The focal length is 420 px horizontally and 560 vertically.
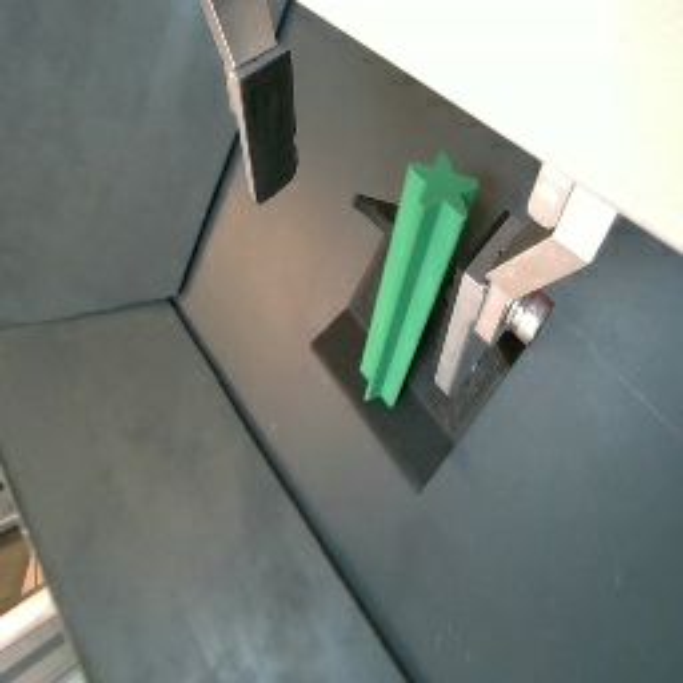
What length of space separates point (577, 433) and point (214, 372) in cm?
34.4

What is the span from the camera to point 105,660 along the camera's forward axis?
35.7 cm

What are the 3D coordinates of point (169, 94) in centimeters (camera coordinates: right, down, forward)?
(-15.0, -16.9, 37.6)

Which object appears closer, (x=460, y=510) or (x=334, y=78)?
(x=460, y=510)

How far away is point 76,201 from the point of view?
0.41 metres

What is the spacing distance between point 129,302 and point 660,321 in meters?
0.48

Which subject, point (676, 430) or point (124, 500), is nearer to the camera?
point (676, 430)

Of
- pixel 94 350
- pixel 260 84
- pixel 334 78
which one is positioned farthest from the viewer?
pixel 94 350

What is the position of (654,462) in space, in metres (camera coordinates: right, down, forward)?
(0.197, 0.056, 0.253)

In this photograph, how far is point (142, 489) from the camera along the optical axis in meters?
0.40

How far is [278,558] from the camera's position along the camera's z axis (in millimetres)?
382

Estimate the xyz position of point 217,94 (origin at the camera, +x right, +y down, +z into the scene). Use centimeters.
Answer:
(-10.6, -16.9, 37.9)

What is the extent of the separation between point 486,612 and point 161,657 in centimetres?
27.4

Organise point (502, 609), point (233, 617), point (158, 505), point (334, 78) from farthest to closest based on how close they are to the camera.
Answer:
point (158, 505)
point (233, 617)
point (334, 78)
point (502, 609)

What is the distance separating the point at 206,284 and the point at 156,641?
0.26 metres

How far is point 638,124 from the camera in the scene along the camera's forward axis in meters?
0.06

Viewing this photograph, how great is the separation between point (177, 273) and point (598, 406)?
0.40 m

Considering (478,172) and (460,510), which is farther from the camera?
(460,510)

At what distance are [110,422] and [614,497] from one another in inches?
17.37

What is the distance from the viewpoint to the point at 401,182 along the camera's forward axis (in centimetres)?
32.2

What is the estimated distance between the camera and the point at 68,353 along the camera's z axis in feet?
1.49

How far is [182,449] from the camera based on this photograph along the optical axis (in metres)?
0.42

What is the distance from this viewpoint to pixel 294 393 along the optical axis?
39.7 cm
